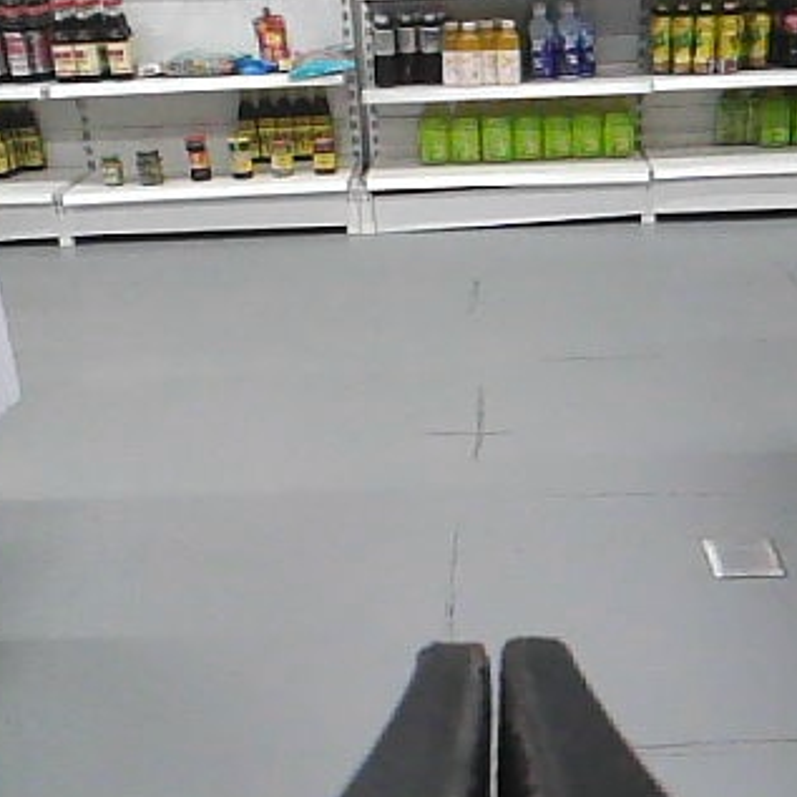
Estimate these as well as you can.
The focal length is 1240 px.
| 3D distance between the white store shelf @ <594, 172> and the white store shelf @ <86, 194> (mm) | 1623 |
